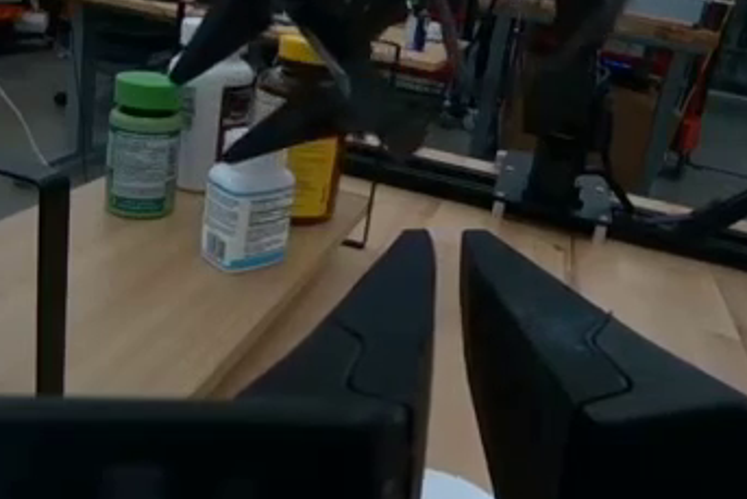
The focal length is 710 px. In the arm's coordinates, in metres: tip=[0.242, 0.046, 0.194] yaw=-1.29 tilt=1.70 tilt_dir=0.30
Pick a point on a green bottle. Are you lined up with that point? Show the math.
Green bottle: at (149, 120)
Where the gripper would land if lowered straight down: below the picture
Gap right in the picture ≈ -0.162 m
Gap up in the picture ≈ 0.360 m
Picture right, in the arm's axes = (cos(yaw), sin(yaw)) = (cos(-1.29), sin(-1.29)) = (0.277, -0.961)
Picture up, in the arm's axes = (-sin(yaw), cos(yaw)) = (0.961, 0.277)
Move = gap right · picture right + gap up · picture up = -0.162 · (0.277, -0.961) + 0.360 · (0.961, 0.277) = (0.301, 0.255) m
Target = tip + move = (0.242, 0.046) + (0.301, 0.255) = (0.543, 0.301) m
Distance to move = √(0.301² + 0.255²) = 0.394 m
Lined up (within 0.02 m)? 0.394 ≥ 0.02, so no
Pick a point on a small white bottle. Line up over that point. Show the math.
Small white bottle: at (249, 195)
Where the gripper would land if lowered straight down: below the picture
Gap right in the picture ≈ -0.083 m
Gap up in the picture ≈ 0.328 m
Picture right, in the arm's axes = (cos(yaw), sin(yaw)) = (cos(-1.29), sin(-1.29)) = (0.277, -0.961)
Picture up, in the arm's axes = (-sin(yaw), cos(yaw)) = (0.961, 0.277)
Move = gap right · picture right + gap up · picture up = -0.083 · (0.277, -0.961) + 0.328 · (0.961, 0.277) = (0.292, 0.171) m
Target = tip + move = (0.242, 0.046) + (0.292, 0.171) = (0.534, 0.217) m
Distance to move = √(0.292² + 0.171²) = 0.338 m
Lined up before moving (within 0.02 m)? 0.338 ≥ 0.02, so no
